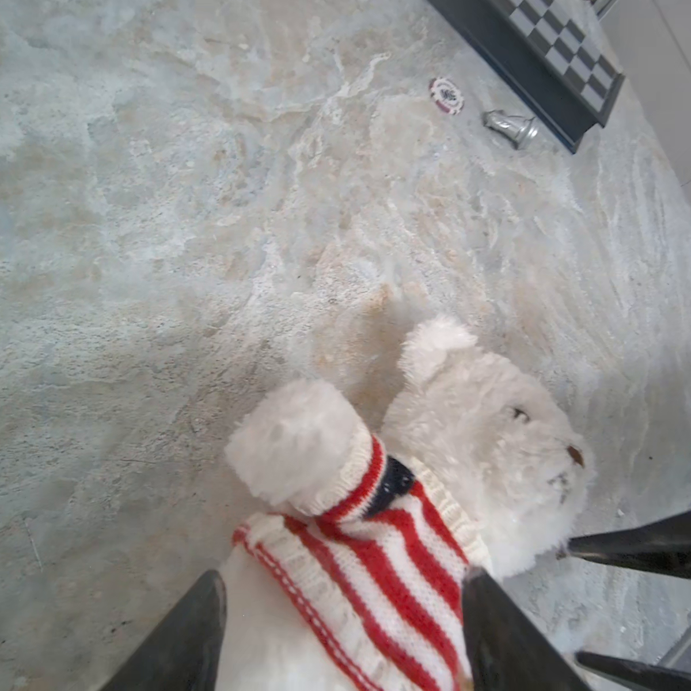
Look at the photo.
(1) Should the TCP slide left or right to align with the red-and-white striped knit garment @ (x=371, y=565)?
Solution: right
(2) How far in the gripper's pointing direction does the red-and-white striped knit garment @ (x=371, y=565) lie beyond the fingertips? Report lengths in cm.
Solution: 3.8 cm
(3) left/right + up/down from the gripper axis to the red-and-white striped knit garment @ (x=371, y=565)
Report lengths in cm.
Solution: right by 1.2 cm, then down by 4.0 cm
